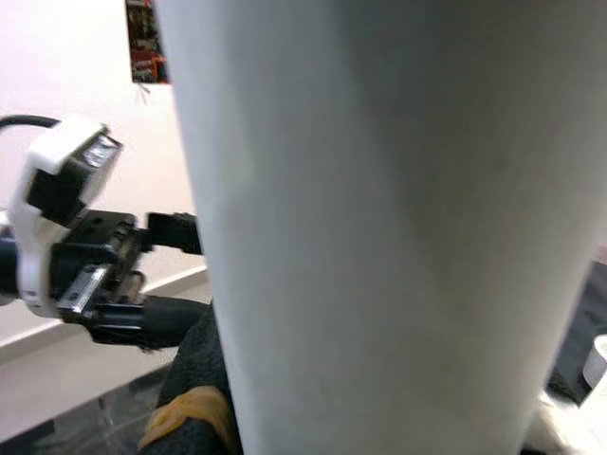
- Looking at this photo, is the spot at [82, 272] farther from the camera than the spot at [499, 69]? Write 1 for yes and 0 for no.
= 1
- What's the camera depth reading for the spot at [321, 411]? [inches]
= 2.4
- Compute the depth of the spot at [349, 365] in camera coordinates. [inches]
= 2.3
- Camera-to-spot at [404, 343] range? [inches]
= 2.2
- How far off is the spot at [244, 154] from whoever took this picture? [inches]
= 1.9
